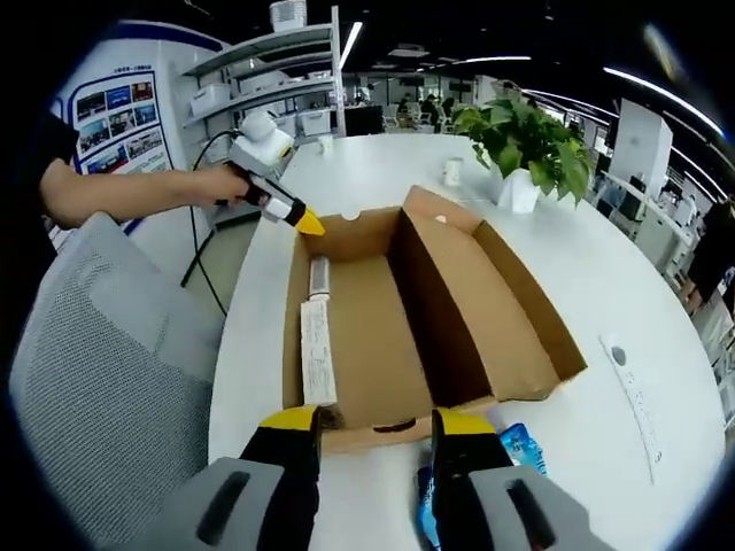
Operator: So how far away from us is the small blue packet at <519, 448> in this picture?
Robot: Around 16.8 centimeters
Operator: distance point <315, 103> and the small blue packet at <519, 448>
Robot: Around 557.3 centimeters
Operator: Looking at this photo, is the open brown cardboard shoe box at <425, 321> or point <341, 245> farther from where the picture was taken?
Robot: Point <341, 245>
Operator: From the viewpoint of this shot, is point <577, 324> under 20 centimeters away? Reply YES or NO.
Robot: NO
